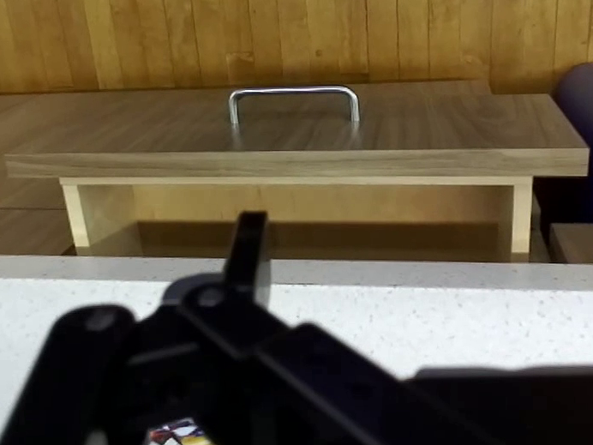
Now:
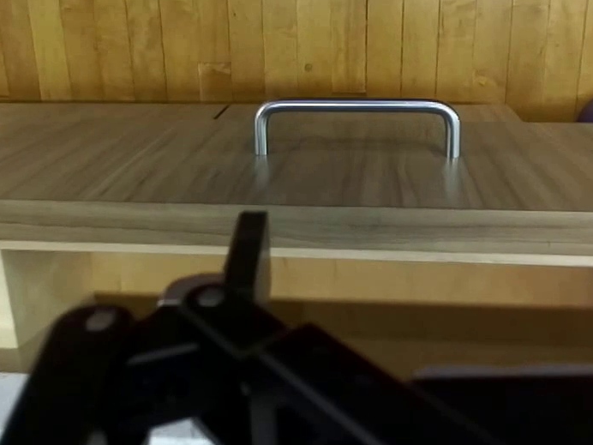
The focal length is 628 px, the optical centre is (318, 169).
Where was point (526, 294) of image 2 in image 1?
[420, 214]
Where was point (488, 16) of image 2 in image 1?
[471, 3]
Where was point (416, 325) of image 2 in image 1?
[348, 237]
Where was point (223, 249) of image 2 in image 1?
[204, 180]
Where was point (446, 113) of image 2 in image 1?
[348, 94]
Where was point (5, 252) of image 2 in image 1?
[79, 186]
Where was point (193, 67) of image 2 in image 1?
[222, 56]
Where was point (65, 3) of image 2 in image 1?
[115, 7]
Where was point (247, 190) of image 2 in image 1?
[219, 144]
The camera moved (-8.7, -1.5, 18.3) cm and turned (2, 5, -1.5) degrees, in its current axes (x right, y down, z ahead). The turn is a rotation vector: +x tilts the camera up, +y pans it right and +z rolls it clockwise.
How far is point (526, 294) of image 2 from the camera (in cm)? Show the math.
Match in image 1: (420, 214)
Lens distortion: small
With the camera's turn undone = (420, 214) rotated by (-2, -5, 1.5) degrees = (363, 237)
Disparity in x = 363 - 526 = -163 px
Pixels from centre = 363 - 318 = 45 px
Depth = (focal length * move right - pixels from centre * move ahead) / disparity = (628 * (-8.7) - 45 * 18.3) / (-163) = (-5463.6 - 823.5) / (-163) = -6287.1 / (-163) = 38.6 cm
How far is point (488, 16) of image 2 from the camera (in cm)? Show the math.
Match in image 1: (471, 3)
Lens distortion: small
With the camera's turn undone = (471, 3) rotated by (-2, -5, 1.5) degrees = (417, 32)
Disparity in x = 417 - 488 = -71 px
Pixels from centre = 417 - 318 = 99 px
Depth = (focal length * move right - pixels from centre * move ahead) / disparity = (628 * (-8.7) - 99 * 18.3) / (-71) = (-5463.6 - 1811.7) / (-71) = -7275.3 / (-71) = 102.5 cm
